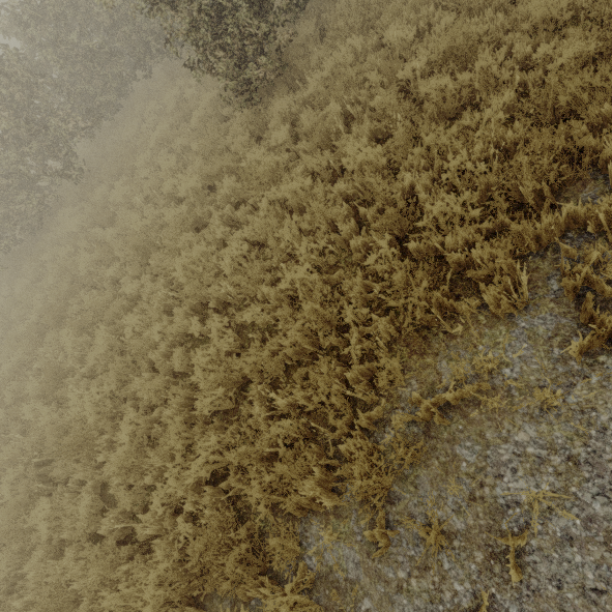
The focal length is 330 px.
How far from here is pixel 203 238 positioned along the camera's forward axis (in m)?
6.72

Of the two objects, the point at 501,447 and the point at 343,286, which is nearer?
the point at 501,447

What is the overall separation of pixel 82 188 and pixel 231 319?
10.9 metres

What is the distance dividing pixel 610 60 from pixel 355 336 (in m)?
4.36

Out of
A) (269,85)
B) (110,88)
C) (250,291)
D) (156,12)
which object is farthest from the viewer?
(110,88)

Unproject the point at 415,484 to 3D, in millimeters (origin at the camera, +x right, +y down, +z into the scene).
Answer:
(1043, 1686, 3153)

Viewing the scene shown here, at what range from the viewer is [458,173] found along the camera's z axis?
13.6 ft

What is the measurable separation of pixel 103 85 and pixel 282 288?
13723mm

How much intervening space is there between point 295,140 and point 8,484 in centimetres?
877

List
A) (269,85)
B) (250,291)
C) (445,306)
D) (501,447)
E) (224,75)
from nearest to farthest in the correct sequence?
(501,447), (445,306), (250,291), (224,75), (269,85)

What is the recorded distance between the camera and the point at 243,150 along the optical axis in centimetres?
709

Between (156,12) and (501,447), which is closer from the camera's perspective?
(501,447)

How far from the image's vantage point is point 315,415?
4.18m

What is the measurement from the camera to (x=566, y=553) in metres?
2.46

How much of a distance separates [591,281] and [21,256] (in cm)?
1685

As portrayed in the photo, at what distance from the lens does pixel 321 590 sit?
3.19 m

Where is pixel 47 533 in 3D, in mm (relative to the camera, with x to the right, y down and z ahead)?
(-4035, 3552, 5273)

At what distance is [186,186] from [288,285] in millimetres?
4540

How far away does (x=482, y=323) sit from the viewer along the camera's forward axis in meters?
3.49

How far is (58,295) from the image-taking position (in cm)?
901

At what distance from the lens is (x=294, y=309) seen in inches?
202

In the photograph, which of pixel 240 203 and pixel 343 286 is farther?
pixel 240 203

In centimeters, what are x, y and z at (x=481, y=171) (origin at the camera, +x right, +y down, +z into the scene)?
(214, -165, 400)
